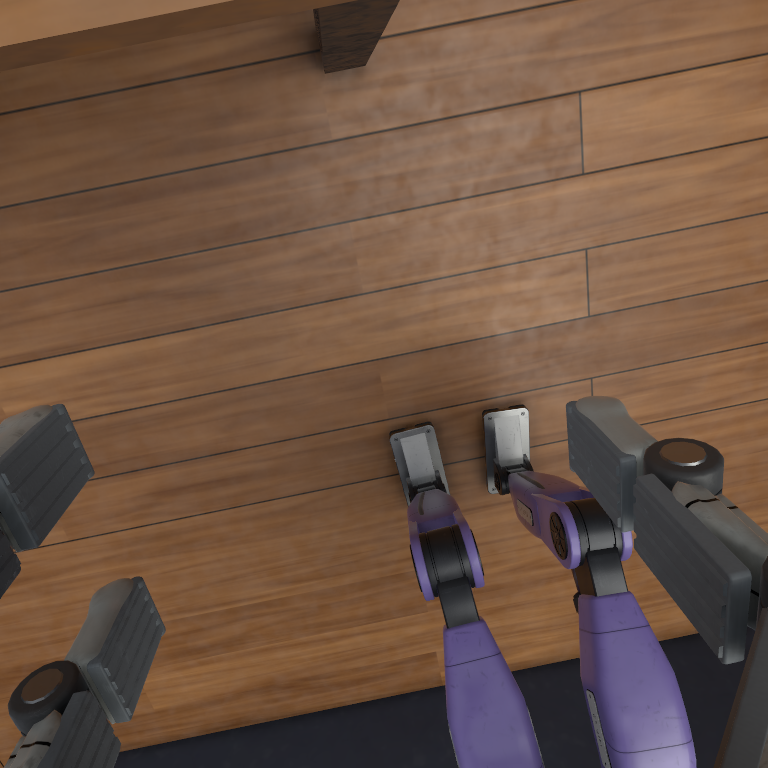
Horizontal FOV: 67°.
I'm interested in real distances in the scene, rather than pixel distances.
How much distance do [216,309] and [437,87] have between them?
1.864ft

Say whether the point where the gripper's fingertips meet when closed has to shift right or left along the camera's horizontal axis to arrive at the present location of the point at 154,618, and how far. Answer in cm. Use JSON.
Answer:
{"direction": "left", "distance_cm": 5.4}

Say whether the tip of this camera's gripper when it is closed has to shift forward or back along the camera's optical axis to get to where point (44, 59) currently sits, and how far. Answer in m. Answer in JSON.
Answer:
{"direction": "forward", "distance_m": 0.176}

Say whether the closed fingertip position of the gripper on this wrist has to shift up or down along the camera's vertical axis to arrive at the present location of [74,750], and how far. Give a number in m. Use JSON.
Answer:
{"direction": "down", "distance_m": 0.048}

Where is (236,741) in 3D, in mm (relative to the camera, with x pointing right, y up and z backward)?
(-391, -948, -1548)

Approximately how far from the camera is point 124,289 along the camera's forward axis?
1.10m

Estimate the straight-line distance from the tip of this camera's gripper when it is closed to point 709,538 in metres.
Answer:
0.08

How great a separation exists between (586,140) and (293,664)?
54.71 inches

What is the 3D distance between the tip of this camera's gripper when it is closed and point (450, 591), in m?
0.70

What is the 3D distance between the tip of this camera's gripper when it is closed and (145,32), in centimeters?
29.2

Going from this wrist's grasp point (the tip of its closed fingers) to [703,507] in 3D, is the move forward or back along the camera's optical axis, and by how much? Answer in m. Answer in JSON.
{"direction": "back", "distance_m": 0.046}

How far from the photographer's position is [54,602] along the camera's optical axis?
1.37m

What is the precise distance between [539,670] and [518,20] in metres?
1.52

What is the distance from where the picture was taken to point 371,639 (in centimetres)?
149.9

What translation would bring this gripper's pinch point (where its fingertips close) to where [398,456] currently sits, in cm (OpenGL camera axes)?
(4.2, -13.0, -111.2)

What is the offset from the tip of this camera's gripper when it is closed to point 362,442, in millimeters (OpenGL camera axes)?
(-36, -100, -1119)

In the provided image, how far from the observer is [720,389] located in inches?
50.93

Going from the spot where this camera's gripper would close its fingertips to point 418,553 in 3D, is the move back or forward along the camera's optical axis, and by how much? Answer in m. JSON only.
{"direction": "forward", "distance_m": 0.652}

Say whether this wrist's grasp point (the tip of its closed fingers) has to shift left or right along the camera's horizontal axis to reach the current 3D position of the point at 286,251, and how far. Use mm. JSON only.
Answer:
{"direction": "left", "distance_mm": 173}

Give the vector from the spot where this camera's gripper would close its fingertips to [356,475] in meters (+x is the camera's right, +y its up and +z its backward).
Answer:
(-0.051, -0.177, -1.150)
